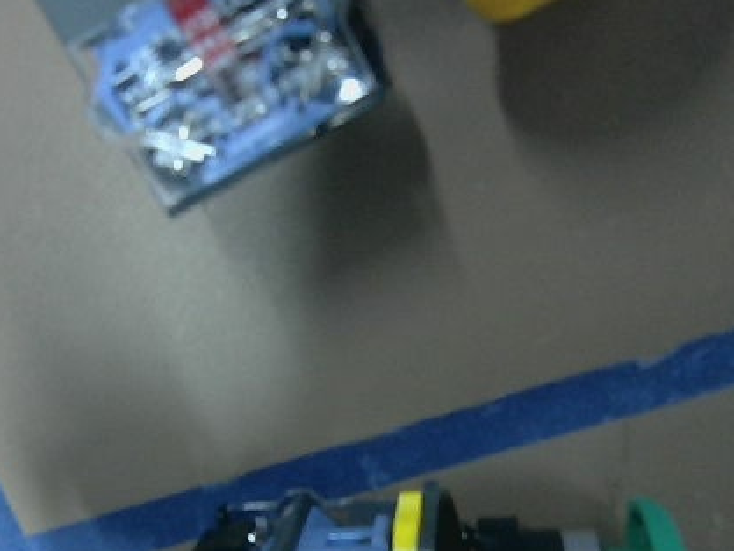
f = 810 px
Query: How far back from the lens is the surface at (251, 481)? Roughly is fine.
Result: 145 millimeters
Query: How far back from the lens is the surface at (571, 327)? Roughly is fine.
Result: 137 millimeters
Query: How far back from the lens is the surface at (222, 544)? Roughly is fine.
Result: 130 millimeters
